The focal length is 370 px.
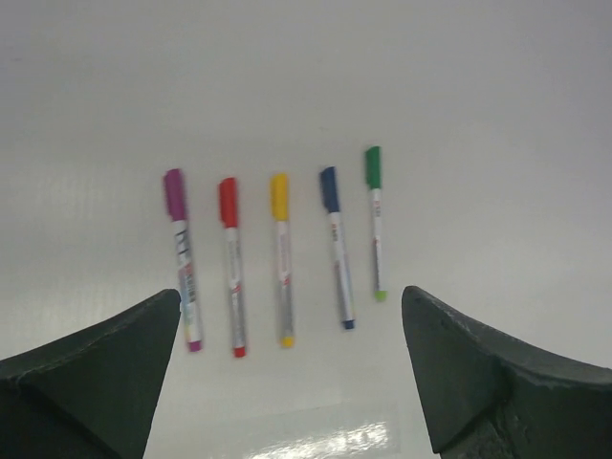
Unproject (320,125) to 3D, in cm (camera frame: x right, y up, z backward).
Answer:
(0.9, 10.0, -34.9)

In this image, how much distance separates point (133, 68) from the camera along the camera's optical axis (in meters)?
0.31

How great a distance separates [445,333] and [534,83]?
0.46m

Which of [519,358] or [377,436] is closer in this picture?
[519,358]

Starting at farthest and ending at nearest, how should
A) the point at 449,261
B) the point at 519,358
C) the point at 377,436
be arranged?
the point at 449,261 → the point at 377,436 → the point at 519,358

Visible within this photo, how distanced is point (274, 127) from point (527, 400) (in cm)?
30.5

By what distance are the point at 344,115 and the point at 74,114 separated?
9.04 inches

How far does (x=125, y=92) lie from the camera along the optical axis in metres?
0.30

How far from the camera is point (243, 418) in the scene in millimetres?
284

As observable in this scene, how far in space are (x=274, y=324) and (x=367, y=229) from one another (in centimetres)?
12.0

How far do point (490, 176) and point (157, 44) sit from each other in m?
0.35

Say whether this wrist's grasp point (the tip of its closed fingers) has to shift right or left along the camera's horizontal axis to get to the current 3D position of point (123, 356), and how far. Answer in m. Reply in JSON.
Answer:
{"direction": "left", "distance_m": 0.043}

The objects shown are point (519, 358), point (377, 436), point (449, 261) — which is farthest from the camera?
point (449, 261)

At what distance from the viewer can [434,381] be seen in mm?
112

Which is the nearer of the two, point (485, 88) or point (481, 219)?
point (481, 219)

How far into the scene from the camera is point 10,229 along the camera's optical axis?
261mm

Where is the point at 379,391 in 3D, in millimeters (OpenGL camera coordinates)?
(59, -137, -320)

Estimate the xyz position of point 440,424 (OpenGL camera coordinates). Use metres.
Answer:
(0.038, -0.056, -0.107)

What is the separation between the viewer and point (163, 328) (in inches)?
5.11

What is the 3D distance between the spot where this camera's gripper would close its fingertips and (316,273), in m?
0.17

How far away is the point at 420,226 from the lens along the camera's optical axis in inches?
14.22

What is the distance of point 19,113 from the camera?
276 mm

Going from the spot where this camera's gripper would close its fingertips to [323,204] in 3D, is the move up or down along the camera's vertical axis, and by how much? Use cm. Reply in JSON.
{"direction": "up", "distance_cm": 5.0}

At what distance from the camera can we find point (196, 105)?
1.039 feet

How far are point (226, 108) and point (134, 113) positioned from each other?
74mm

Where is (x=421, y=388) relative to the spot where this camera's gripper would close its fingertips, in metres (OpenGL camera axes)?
(0.046, -0.028, 0.023)

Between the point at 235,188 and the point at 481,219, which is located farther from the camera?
the point at 481,219
